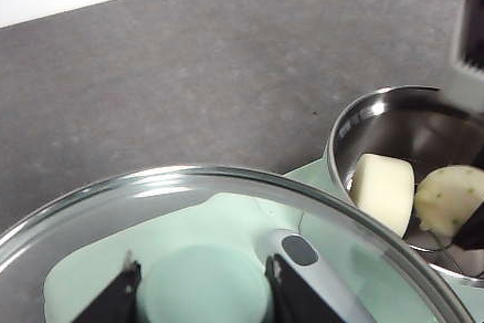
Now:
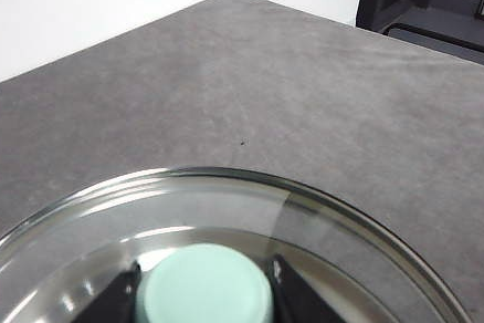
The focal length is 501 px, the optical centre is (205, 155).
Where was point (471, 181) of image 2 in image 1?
out of view
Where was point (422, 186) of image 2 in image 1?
out of view
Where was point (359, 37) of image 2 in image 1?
out of view
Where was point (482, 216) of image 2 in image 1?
out of view
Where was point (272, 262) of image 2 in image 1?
on the gripper
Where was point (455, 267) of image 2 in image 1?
out of view
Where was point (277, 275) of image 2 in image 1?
on the gripper
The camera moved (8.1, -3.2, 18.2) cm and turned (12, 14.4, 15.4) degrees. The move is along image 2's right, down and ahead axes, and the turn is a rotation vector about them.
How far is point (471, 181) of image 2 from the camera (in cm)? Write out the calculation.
Same point in image 1: out of view, so can't triangulate
Depth ~ 48.4 cm
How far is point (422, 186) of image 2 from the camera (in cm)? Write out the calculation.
Same point in image 1: out of view, so can't triangulate
Depth ~ 47.6 cm
